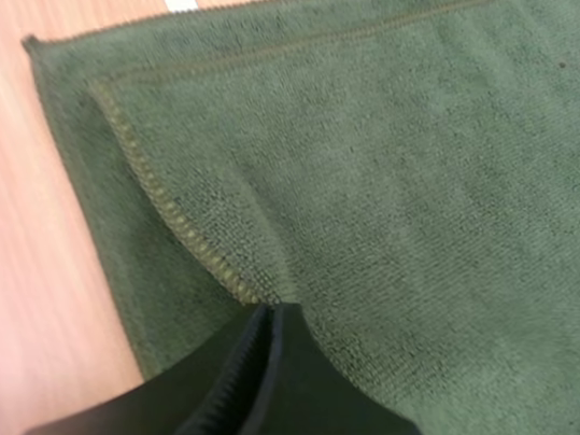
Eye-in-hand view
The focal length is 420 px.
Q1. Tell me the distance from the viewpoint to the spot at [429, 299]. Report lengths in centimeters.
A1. 16.8

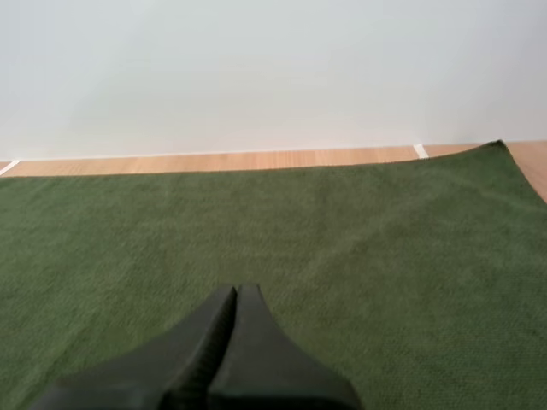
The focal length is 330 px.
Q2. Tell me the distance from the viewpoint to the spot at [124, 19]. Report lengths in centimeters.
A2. 38.9

